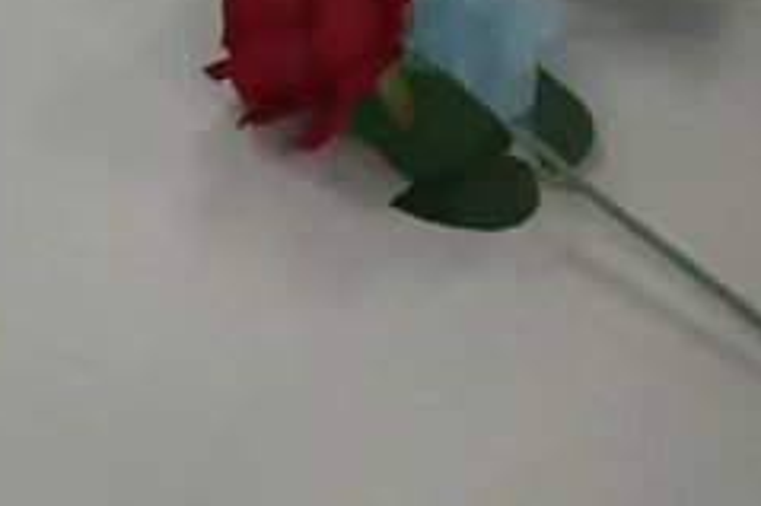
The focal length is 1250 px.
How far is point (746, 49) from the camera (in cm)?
56.5
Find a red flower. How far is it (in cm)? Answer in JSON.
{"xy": [307, 30], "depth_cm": 43.2}
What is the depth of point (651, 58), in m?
0.550
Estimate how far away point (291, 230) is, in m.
0.467
